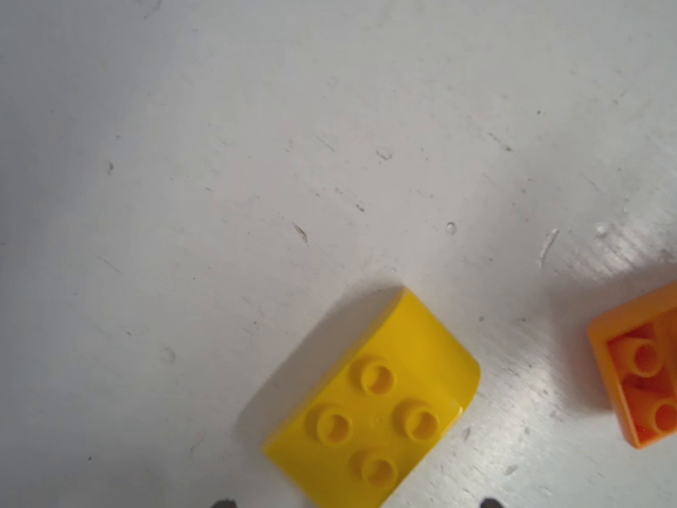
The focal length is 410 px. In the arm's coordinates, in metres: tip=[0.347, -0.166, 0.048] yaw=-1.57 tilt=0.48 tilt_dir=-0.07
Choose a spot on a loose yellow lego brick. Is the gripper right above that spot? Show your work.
Loose yellow lego brick: at (375, 412)
Where the gripper would land: (329, 482)
Offset right in the picture: about 0.011 m
Offset up in the picture: about 0.018 m
Picture right, in the arm's axes = (cos(yaw), sin(yaw)) = (cos(-1.57), sin(-1.57)) = (0.001, -1.000)
Picture up, in the arm's axes = (-sin(yaw), cos(yaw)) = (1.000, 0.001)
Move = offset right * picture right + offset up * picture up = 0.011 * (0.001, -1.000) + 0.018 * (1.000, 0.001) = (0.018, -0.011) m
New position = tip + move = (0.347, -0.166) + (0.018, -0.011) = (0.365, -0.177) m
Distance to move = sqrt(0.018^2 + (-0.011)^2) = 0.021 m
Lined up (within 0.02 m)? 0.021 >= 0.02, so no
